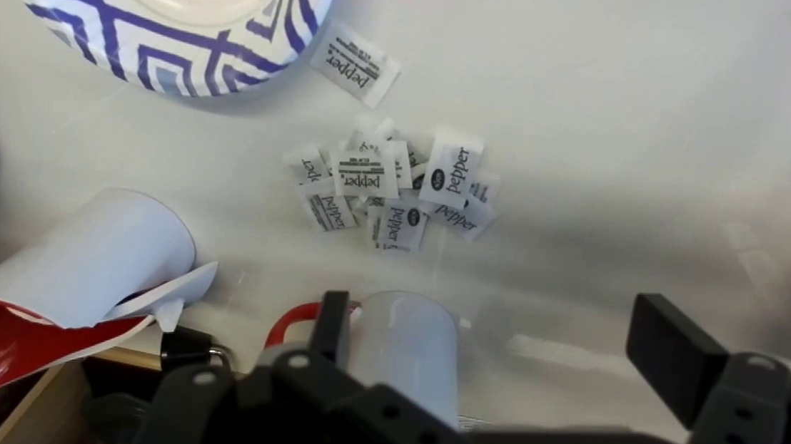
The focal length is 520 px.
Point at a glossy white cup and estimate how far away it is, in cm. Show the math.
Location: (93, 248)
Opposite edges: (35, 244), (107, 349)
Size in pixels = sqrt((107 - 35)^2 + (349 - 244)^2) = 127 px
Real size ≈ 6.7 cm
Depth = focal length * real size / size in pixels = 520 * 6.7 / 127 = 27.4 cm
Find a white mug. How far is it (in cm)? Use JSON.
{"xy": [407, 346], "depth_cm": 29.3}
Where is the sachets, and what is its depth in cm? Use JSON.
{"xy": [367, 174], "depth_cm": 28.1}
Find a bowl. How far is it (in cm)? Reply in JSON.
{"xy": [179, 51], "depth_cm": 23.8}
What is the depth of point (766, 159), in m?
0.247
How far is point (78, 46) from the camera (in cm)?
23.0
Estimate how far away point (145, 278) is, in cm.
29.6
